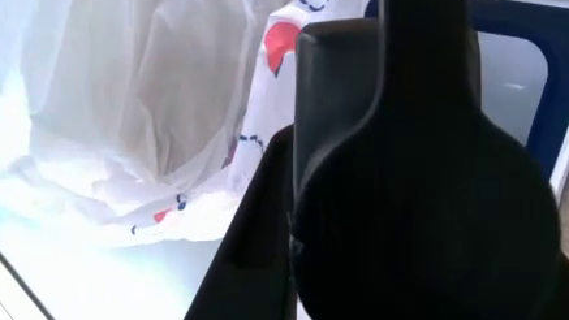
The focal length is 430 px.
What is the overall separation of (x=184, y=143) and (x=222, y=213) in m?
0.14

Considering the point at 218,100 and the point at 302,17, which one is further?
the point at 218,100

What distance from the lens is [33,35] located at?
10.90 inches

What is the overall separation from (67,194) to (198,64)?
12.9cm

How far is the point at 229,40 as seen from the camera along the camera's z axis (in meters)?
0.30

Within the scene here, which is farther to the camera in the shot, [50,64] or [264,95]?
[50,64]

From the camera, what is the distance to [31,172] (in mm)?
318

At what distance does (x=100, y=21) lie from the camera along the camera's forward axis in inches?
11.94

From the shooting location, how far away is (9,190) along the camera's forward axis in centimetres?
31.1

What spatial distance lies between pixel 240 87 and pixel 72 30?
0.368ft

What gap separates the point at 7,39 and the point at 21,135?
61 mm

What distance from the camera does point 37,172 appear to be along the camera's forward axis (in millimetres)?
320

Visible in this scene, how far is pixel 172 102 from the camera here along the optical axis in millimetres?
339

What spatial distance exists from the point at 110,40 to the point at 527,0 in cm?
27.1

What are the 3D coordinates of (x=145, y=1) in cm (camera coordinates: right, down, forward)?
(-9.9, -11.4, 31.8)

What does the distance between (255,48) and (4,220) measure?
7.707 feet

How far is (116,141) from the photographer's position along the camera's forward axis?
0.35 meters

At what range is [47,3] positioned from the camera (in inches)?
10.83

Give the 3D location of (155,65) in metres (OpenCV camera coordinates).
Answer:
(-0.097, -0.072, 0.338)

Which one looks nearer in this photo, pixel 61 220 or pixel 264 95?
pixel 264 95

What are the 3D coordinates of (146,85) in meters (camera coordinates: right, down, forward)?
(-0.106, -0.058, 0.344)
